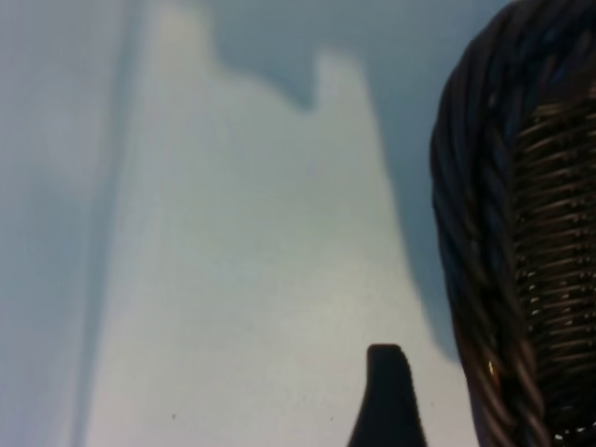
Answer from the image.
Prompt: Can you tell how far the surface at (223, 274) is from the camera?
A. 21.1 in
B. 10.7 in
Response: B.

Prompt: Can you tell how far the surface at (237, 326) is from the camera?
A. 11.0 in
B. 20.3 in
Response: A.

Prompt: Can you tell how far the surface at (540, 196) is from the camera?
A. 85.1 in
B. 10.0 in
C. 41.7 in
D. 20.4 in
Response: B.

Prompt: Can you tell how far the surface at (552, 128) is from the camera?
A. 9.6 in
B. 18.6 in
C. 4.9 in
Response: A.

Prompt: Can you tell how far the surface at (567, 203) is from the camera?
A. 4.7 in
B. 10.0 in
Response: B.

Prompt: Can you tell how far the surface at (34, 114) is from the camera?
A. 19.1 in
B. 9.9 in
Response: B.

